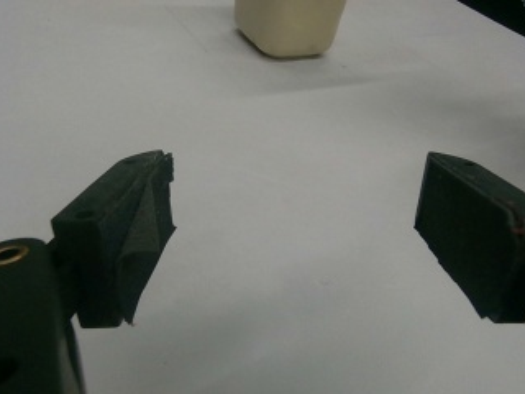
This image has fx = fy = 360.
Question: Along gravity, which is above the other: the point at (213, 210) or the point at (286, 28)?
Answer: The point at (286, 28)

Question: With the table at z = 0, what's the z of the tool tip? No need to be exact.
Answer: Around 7 centimetres

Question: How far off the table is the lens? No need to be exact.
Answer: Around 14 centimetres

